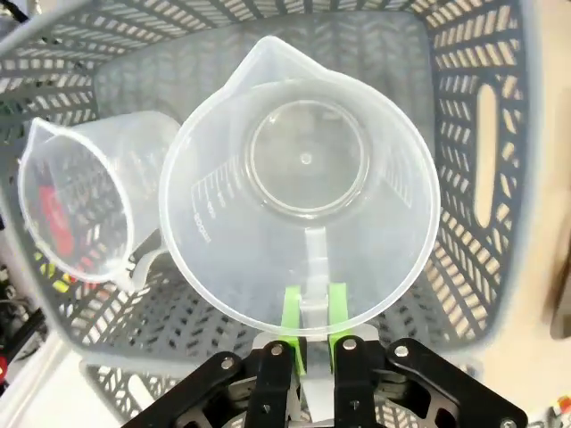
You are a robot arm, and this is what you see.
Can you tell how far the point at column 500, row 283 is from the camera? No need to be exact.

approx. 15 centimeters

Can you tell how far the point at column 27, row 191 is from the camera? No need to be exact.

approx. 16 centimeters

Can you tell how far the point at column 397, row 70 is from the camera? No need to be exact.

approx. 21 centimeters

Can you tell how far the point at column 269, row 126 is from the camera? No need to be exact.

approx. 21 centimeters

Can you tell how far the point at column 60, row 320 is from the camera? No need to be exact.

approx. 19 centimeters

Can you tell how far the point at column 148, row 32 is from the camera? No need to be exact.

approx. 18 centimeters

